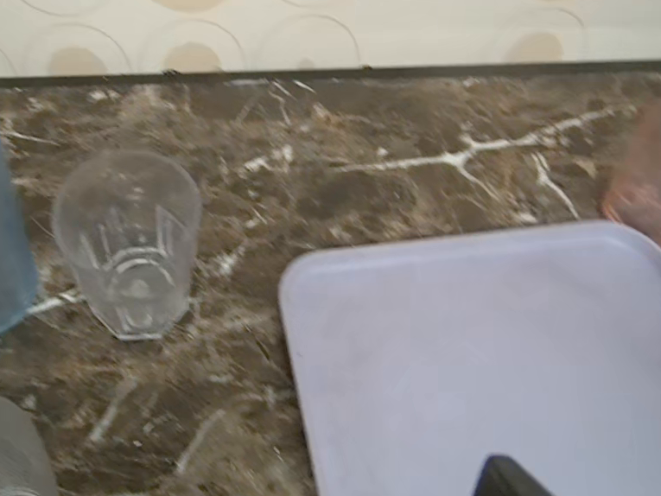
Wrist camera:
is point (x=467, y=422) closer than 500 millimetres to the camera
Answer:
yes
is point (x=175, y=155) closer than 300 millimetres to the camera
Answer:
no
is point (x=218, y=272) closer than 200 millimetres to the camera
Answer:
no
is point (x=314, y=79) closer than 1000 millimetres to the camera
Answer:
yes
